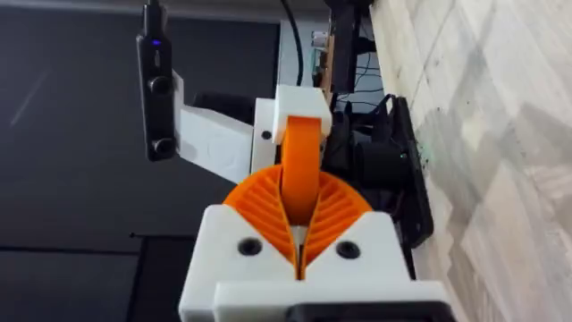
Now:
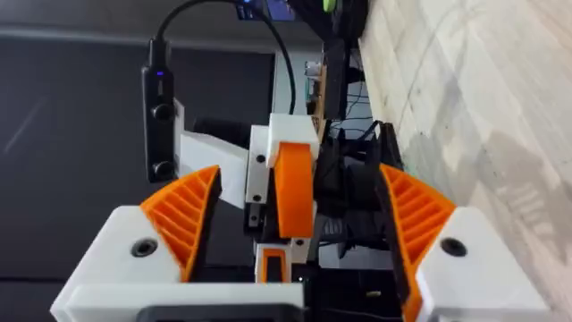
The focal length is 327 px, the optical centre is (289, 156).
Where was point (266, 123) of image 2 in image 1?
[272, 97]
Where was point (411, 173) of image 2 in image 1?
[426, 151]
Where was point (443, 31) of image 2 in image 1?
out of view
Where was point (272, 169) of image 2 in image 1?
[279, 146]
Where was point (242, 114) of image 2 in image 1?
[245, 88]
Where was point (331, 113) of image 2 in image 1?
[338, 85]
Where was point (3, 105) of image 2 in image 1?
[4, 77]
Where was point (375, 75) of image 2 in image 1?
[388, 45]
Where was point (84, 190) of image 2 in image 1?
[90, 163]
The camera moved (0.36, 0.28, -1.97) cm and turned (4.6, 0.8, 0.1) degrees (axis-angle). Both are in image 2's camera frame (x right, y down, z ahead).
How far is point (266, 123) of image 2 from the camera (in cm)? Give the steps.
Match in image 1: (272, 97)
Lens distortion: small
With the camera's turn undone = (272, 97) rotated by (-4.6, -0.8, -0.1) degrees = (268, 124)
Disparity in x = 268 - 266 = 2 px, too small to triangulate
Estimated depth ≈ 289.2 cm
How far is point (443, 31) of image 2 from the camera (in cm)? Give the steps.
Match in image 1: out of view, so can't triangulate
Estimated depth ≈ 34.3 cm
